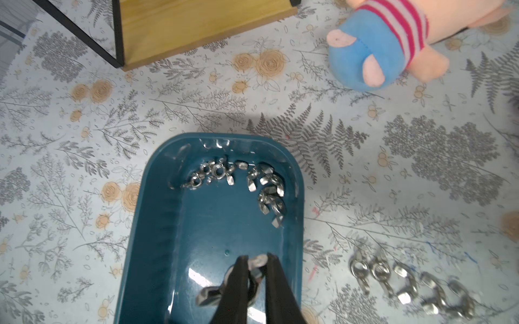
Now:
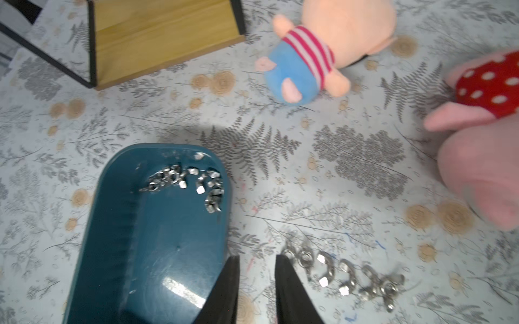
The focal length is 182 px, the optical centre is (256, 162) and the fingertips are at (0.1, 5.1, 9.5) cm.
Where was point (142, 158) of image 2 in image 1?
[189, 149]
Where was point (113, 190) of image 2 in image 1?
[156, 185]
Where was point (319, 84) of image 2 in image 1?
[405, 64]
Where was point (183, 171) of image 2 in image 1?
[230, 165]
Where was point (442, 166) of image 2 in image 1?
out of view
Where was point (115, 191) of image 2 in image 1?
[158, 186]
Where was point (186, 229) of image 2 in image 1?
[237, 232]
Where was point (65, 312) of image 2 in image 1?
out of view
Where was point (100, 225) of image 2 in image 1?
[144, 226]
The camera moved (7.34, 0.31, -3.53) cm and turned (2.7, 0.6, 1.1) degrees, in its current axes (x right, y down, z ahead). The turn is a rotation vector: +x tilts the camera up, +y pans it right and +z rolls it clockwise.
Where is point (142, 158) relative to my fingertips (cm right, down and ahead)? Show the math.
Match in image 1: (189, 149)
Lens distortion: small
Corrected for the turn = (189, 149) rotated by (-2.7, -0.6, -1.1) degrees = (187, 159)
Parallax in x = 187 - 142 = 45 px
Pixels from centre = 187 - 256 = -69 px
Depth = (focal length · move right - pixels from centre · move ahead) / parallax = (182 · 7.34 - (-69) · (-3.53)) / 45 = (1335.88 - 243.57) / 45 = 1092.31 / 45 = 24.3 cm
Right of the camera = (x - centre x) · depth / focal length = (142 - 256) · 24.3 / 182 = -15.2 cm
Down from the camera = (y - centre y) · depth / focal length = (158 - 162) · 24.3 / 182 = -0.5 cm
Offset = (right, down, depth) - fingertips = (-15.2, -0.5, 24.3) - (0.1, 5.1, 9.5) = (-15.3, -5.6, 14.8) cm
Would closing now pinch that exact spot? no
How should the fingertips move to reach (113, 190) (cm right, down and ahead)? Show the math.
Match in image 1: (156, 185)
Lens distortion: small
Corrected for the turn = (156, 185) rotated by (-2.7, -0.6, -1.1) degrees = (153, 196)
Parallax in x = 153 - 113 = 40 px
Pixels from centre = 153 - 256 = -103 px
Depth = (focal length · move right - pixels from centre · move ahead) / parallax = (182 · 7.34 - (-103) · (-3.53)) / 40 = (1335.88 - 363.59) / 40 = 972.29 / 40 = 24.3 cm
Right of the camera ≈ -19.1 cm
Down from the camera ≈ 3.6 cm
Offset = (right, down, depth) - fingertips = (-19.1, 3.6, 24.3) - (0.1, 5.1, 9.5) = (-19.2, -1.5, 14.8) cm
Would closing now pinch that exact spot? no
